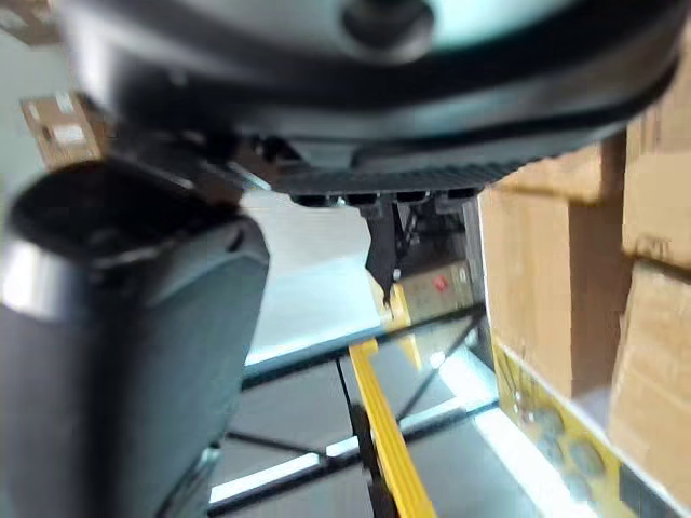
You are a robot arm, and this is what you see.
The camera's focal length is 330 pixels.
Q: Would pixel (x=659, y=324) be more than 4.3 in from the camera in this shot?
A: Yes.
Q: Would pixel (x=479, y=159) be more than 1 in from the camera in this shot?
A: Yes.
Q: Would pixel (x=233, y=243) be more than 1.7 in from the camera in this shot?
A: Yes.
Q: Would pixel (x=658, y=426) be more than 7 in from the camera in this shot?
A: Yes.
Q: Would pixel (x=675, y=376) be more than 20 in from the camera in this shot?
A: No.
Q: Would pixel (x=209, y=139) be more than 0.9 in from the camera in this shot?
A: Yes.
